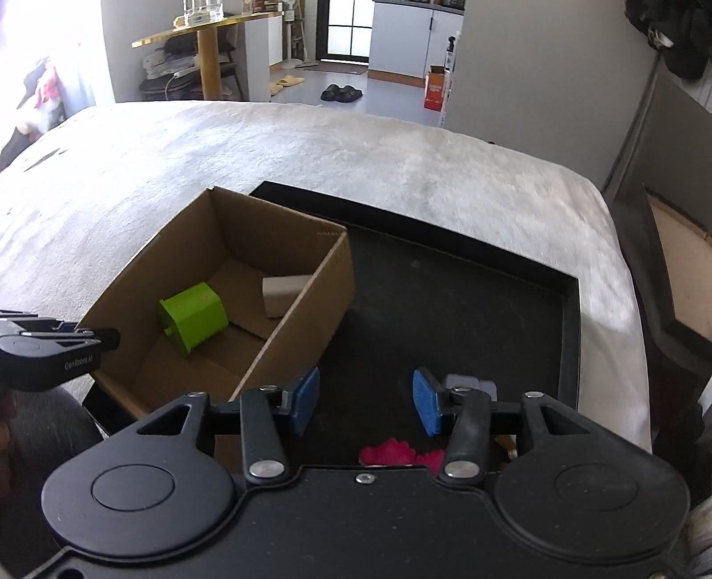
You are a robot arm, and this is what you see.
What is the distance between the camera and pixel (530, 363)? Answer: approx. 11.2 in
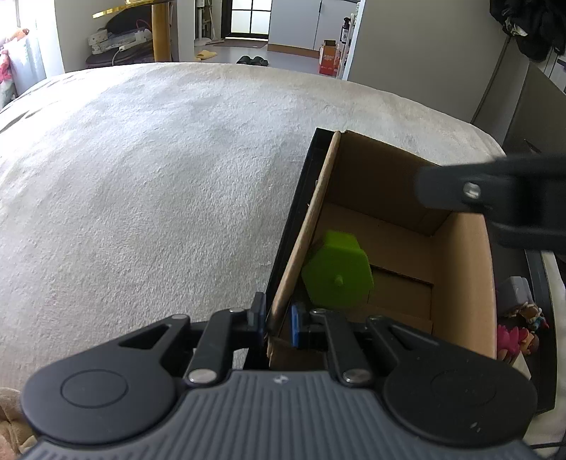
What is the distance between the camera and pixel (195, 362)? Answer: approx. 2.5 in
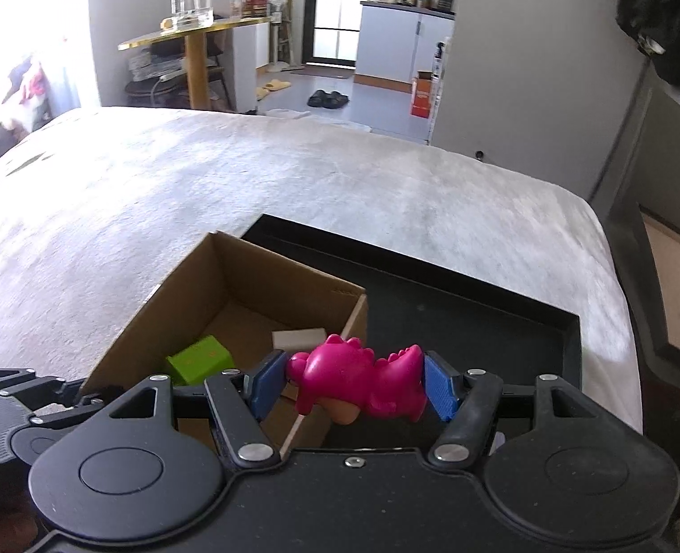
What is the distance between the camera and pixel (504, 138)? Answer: approx. 51.3 in
